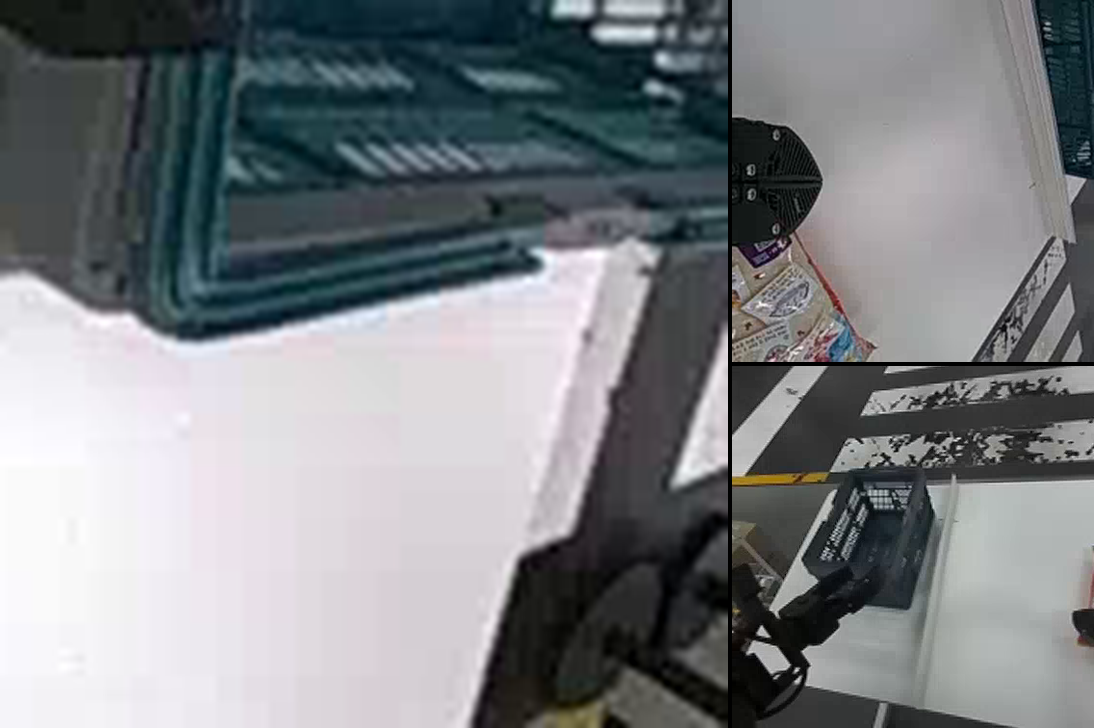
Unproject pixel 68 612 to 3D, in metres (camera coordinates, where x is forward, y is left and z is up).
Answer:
(0.519, 0.095, -0.085)

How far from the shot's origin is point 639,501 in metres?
2.638

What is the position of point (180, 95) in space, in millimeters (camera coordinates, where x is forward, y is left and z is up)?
(235, 26, 41)

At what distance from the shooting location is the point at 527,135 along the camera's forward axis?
405 millimetres

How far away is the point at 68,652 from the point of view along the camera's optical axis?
1.733 ft

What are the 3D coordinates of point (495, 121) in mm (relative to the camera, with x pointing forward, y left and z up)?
(412, -38, 69)

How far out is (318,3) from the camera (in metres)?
0.463

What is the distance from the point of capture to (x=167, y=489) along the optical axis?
525 millimetres

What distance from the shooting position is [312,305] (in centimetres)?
26.9

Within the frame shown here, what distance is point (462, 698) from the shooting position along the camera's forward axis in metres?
0.754

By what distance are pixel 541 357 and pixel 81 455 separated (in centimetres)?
23.9

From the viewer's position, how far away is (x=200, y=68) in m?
0.235

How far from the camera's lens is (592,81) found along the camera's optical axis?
0.499 meters

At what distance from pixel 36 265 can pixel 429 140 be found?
0.146m

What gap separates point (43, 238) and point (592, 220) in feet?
0.484

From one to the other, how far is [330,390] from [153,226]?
32.6 centimetres

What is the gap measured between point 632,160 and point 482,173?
7.5cm

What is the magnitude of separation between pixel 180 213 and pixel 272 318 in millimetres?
31
